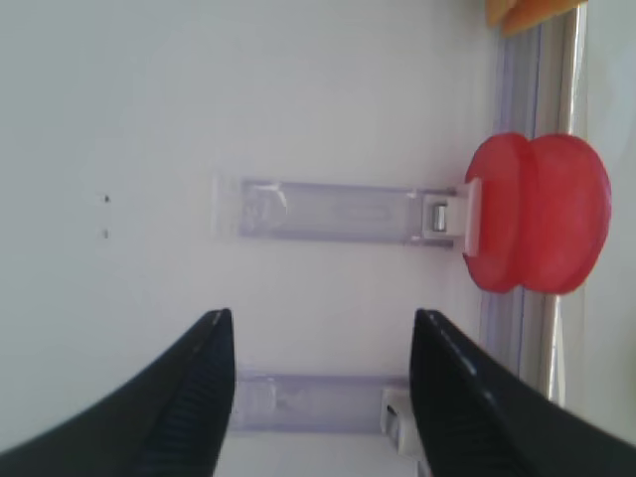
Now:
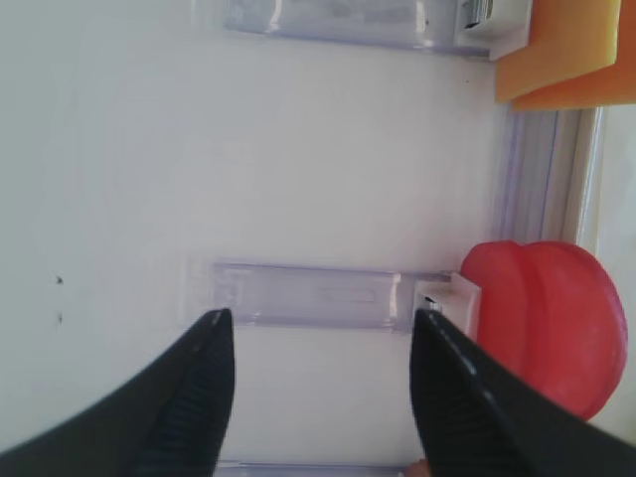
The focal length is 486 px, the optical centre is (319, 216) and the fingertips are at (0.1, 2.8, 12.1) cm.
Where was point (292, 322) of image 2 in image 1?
[313, 236]
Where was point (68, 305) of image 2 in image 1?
[113, 221]
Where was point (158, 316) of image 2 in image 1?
[193, 230]
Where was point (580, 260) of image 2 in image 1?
[577, 149]
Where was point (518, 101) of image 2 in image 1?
[506, 21]
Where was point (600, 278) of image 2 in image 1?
[594, 163]
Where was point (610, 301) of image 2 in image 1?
[602, 183]
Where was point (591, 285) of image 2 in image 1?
[586, 170]
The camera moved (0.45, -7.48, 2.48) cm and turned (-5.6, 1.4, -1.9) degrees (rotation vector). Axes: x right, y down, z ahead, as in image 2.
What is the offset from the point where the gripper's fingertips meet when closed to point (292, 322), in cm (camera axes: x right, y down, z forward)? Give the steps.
In image 1: (313, 236)
Lens distortion: small
Corrected for the turn = (313, 236) rotated by (5.6, -1.4, 1.9) degrees = (301, 188)
Shift in y = 188 - 322 = -134 px
Pixels from centre = 188 - 216 = -28 px
Depth = (focal length * move down - pixels from centre * move ahead) / shift = (486 * (-7.48) - (-28) * 2.48) / (-134) = (-3635.28 - (-69.44)) / (-134) = -3565.84 / (-134) = 26.6 cm
Right of the camera = (x - centre x) * depth / focal length = (292 - 319) * 26.6 / 486 = -1.5 cm
Down from the camera = (y - centre y) * depth / focal length = (322 - 216) * 26.6 / 486 = 5.8 cm
From the fingertips = (right, down, depth) - fingertips = (-1.5, 5.8, 26.6) - (0.1, 2.8, 12.1) = (-1.6, 3.0, 14.5) cm
Between the fingers? no
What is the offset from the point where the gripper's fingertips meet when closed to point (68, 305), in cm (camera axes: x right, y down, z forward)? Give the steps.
In image 1: (113, 221)
Lens distortion: small
Corrected for the turn = (113, 221) rotated by (5.6, -1.4, 1.9) degrees = (99, 166)
Shift in y = 166 - 305 = -139 px
Pixels from centre = 166 - 216 = -50 px
Depth = (focal length * move down - pixels from centre * move ahead) / shift = (486 * (-7.48) - (-50) * 2.48) / (-139) = (-3635.28 - (-124)) / (-139) = -3511.28 / (-139) = 25.3 cm
Right of the camera: about -12.9 cm
Down from the camera: about 4.6 cm
From the fingertips = (right, down, depth) - fingertips = (-12.9, 4.6, 25.3) - (0.1, 2.8, 12.1) = (-13.0, 1.8, 13.2) cm
Between the fingers? no
